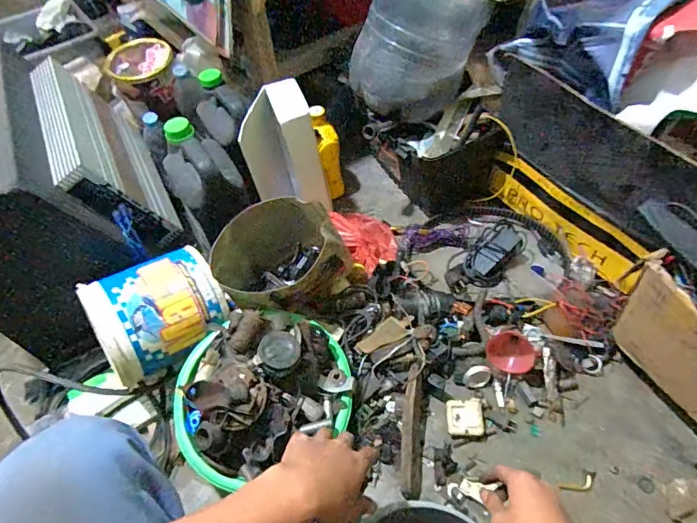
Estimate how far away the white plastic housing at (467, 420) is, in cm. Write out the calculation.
Opposite edges: (446, 418), (483, 418)
Actual size ≈ 6.4 cm
Size in pixels = 483 - 446 = 37 px
Focal length ≈ 450 px
Distance = focal length · actual size / size in pixels = 450 · 6.4 / 37 = 77.8 cm
